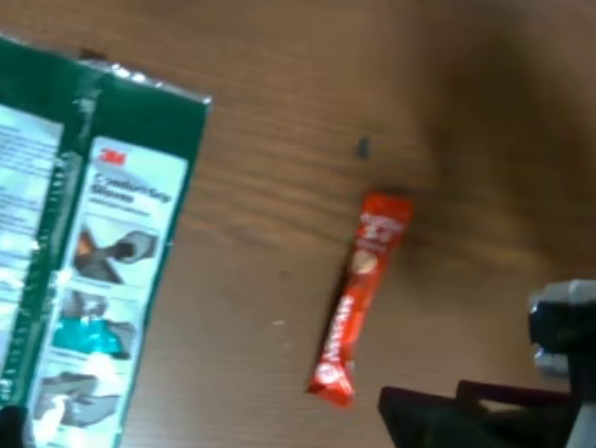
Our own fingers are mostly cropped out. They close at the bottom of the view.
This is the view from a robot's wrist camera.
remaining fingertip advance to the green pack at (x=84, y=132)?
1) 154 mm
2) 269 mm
2
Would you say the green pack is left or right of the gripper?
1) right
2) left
2
